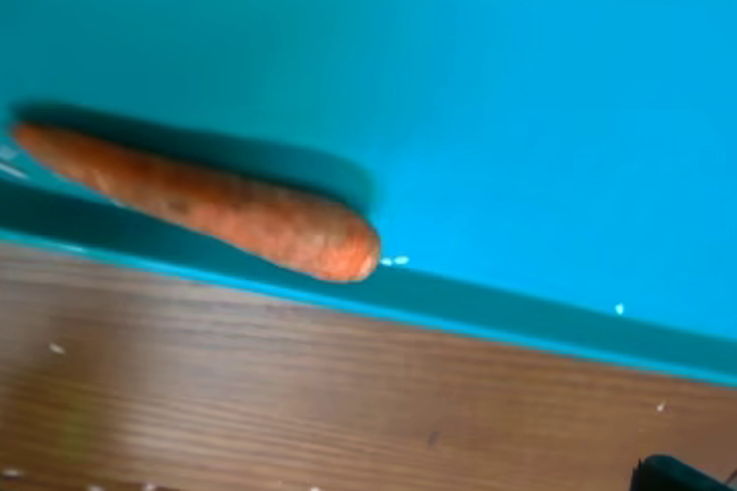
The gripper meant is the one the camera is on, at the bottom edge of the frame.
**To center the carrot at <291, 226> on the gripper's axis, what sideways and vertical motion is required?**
Go 0.7 cm to the left and 2.0 cm down.

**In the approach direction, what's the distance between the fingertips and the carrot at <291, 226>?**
Looks like 13.3 cm.

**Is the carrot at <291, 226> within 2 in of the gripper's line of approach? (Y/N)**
Y

